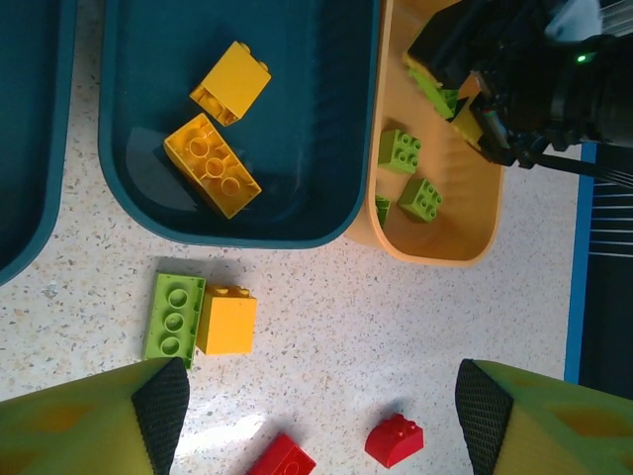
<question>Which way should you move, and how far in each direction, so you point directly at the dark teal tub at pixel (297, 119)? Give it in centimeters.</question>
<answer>That's 2.1 cm left and 1.7 cm up.</answer>
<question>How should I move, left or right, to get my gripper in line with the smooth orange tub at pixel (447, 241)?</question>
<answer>Right!</answer>
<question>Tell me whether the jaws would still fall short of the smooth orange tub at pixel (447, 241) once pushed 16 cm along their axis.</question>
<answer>Yes</answer>
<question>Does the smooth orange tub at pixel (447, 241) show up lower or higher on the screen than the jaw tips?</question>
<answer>The smooth orange tub at pixel (447, 241) is higher in the picture.</answer>
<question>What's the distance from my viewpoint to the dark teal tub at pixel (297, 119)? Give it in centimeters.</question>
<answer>Somewhere near 30.6 cm.</answer>
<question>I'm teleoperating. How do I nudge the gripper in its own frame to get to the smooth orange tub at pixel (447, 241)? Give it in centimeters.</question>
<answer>Move 11.9 cm right, 9.8 cm down and 25.9 cm forward.</answer>
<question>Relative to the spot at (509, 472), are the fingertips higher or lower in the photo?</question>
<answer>In the photo, the fingertips appear higher than the spot at (509, 472).</answer>
